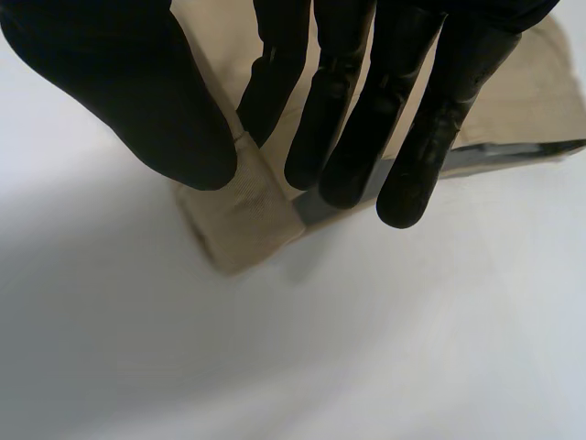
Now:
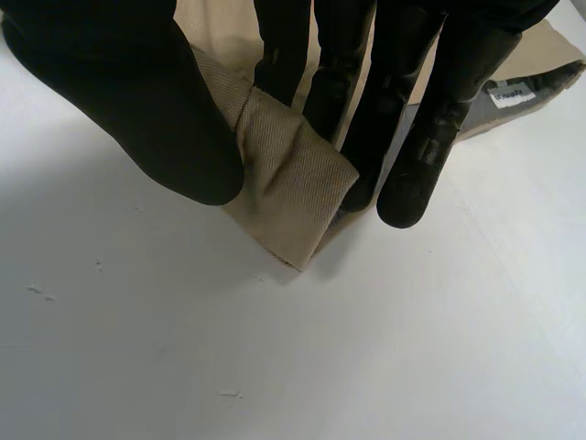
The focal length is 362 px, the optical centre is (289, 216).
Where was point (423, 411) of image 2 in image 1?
[419, 426]
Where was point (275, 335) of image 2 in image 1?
[316, 347]
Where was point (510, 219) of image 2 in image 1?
[533, 282]
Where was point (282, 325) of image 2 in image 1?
[323, 340]
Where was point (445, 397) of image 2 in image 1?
[440, 420]
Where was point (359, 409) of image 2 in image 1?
[369, 413]
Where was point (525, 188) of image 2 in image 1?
[555, 254]
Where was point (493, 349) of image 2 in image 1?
[490, 391]
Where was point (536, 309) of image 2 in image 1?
[540, 365]
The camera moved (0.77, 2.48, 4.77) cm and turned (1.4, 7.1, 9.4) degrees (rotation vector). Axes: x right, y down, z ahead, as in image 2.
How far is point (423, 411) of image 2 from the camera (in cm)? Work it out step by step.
Match in image 1: (419, 426)
Lens distortion: small
Without the rotation = (419, 426) rotated by (-1.4, -7.1, -9.4) degrees = (404, 409)
Disparity in x = 404 − 423 = -19 px
Pixels from centre = 404 − 289 = 115 px
Depth = (focal length × move right − pixels from centre × move ahead) ÷ disparity = (362 × 0.77 − 115 × 4.77) ÷ (-19) = (278.74 − 548.55) ÷ (-19) = -269.81 ÷ (-19) = 14.2 cm
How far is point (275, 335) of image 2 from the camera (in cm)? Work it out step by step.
Match in image 1: (316, 347)
Lens distortion: small
Without the rotation = (316, 347) rotated by (-1.4, -7.1, -9.4) degrees = (293, 354)
Disparity in y = 354 − 335 = 19 px
Pixels from centre = 354 − 216 = 138 px
Depth = (focal length × move down − pixels from centre × move ahead) ÷ disparity = (362 × 2.48 − 138 × 4.77) ÷ 19 = (897.76 − 658.26) ÷ 19 = 239.5 ÷ 19 = 12.6 cm
